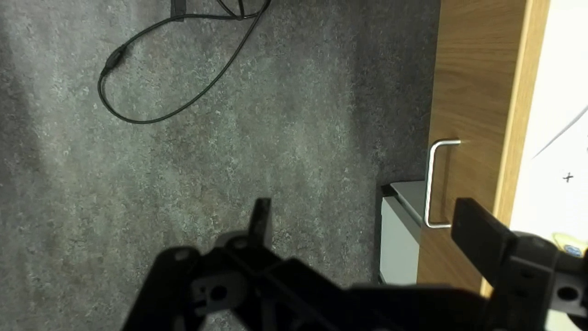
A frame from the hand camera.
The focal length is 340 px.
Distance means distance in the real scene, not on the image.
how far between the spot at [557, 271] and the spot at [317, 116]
42.8 inches.
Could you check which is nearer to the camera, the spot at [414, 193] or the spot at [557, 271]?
The spot at [557, 271].
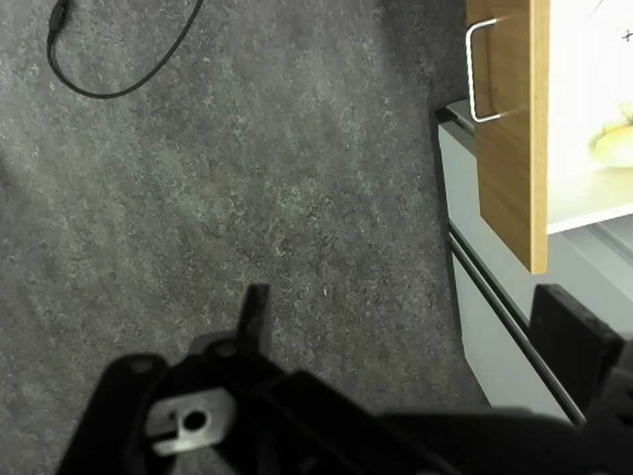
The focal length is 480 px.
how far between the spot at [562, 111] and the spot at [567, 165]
3.0 inches.
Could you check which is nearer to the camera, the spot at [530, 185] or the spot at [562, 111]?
The spot at [530, 185].
